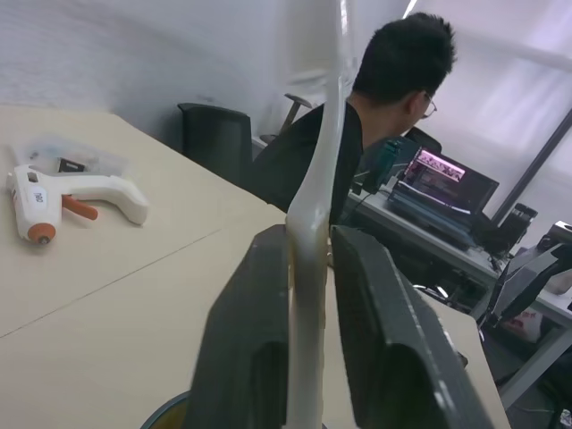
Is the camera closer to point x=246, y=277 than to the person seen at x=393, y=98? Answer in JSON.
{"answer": true}
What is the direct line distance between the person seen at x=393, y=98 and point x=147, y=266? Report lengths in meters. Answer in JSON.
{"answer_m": 0.670}
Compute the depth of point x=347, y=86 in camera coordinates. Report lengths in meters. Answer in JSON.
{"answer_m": 0.125}
